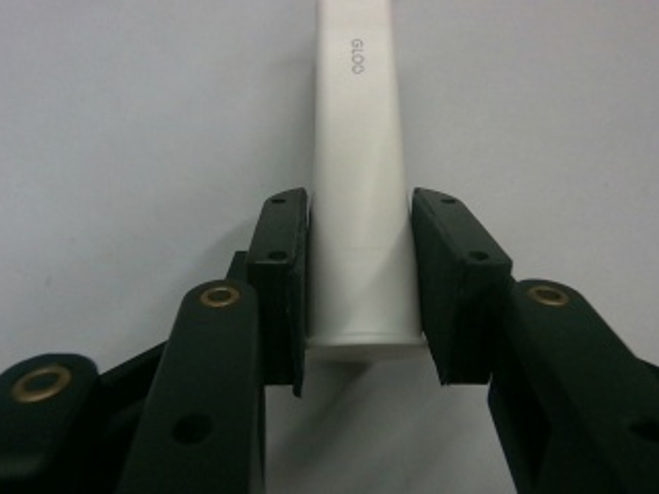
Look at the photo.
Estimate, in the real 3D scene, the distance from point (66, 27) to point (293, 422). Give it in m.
0.131 m
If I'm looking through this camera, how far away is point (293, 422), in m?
0.102 m
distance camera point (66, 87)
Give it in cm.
12.6 cm
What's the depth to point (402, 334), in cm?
7.9 cm
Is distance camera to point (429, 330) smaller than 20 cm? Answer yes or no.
yes
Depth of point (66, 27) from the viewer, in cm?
13.2 cm
